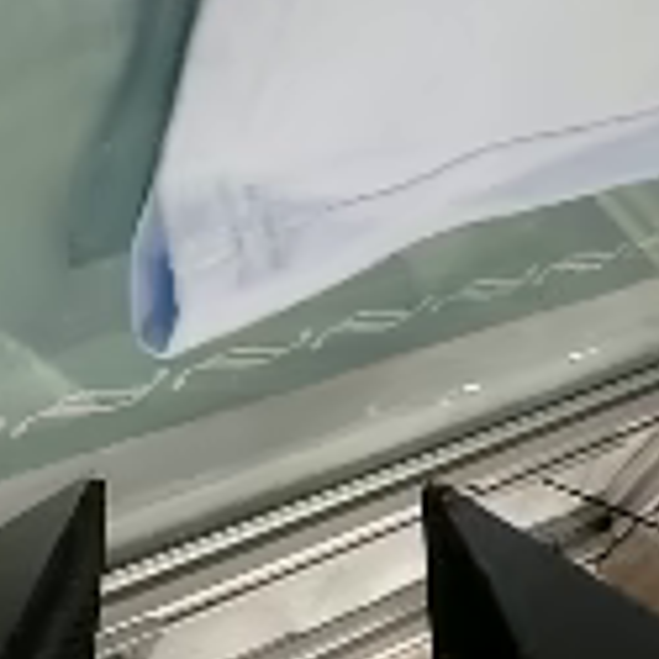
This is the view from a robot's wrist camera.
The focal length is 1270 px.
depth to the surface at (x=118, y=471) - 0.276 metres
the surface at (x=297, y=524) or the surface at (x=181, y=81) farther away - the surface at (x=297, y=524)
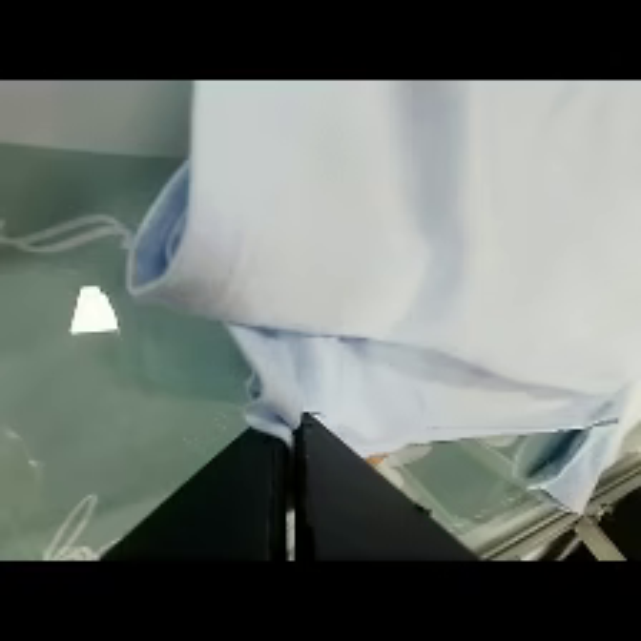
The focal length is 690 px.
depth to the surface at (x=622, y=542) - 0.708 metres
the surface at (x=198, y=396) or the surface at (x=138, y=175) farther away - the surface at (x=198, y=396)
